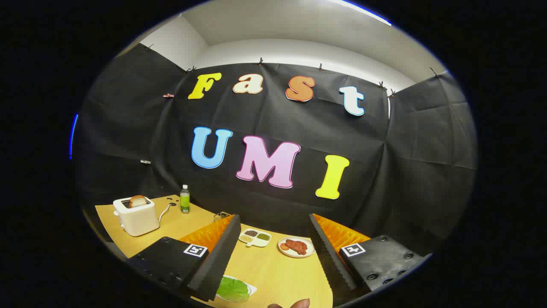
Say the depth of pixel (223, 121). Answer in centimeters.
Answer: 86.8 cm from the camera.
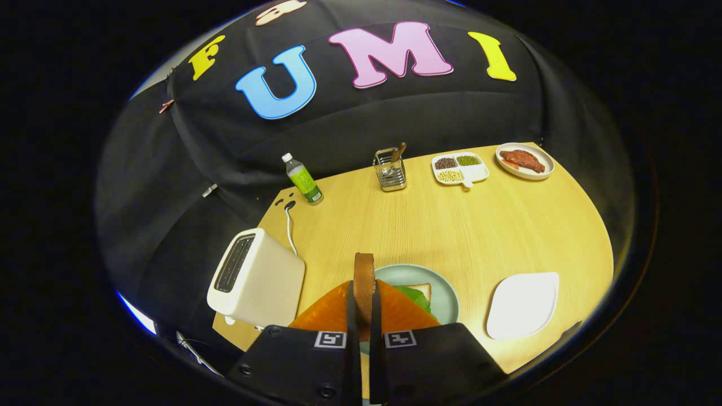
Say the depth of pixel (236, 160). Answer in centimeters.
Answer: 74.1 cm from the camera.
